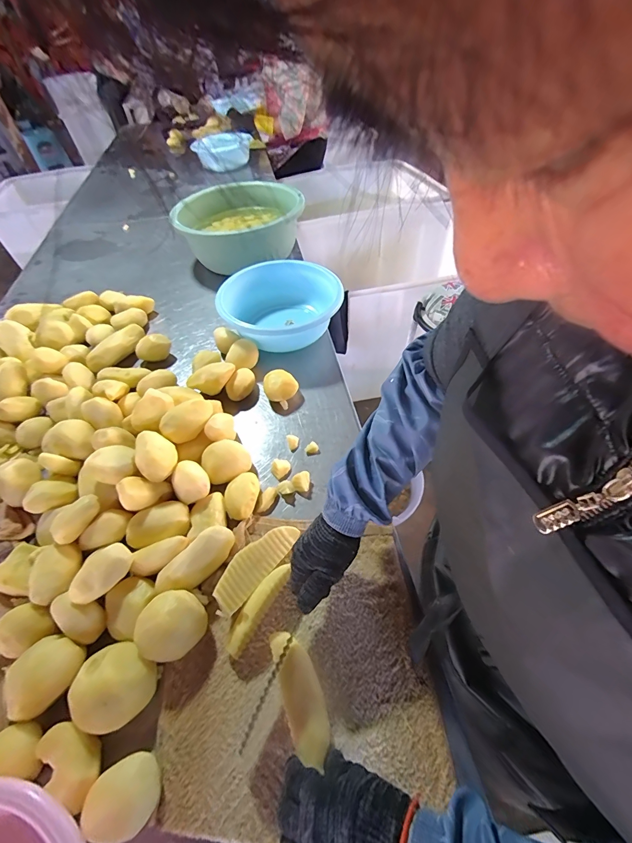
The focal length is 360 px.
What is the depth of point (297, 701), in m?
0.40
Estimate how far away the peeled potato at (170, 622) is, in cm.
44.9
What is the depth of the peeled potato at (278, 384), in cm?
73.6
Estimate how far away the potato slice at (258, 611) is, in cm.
47.1
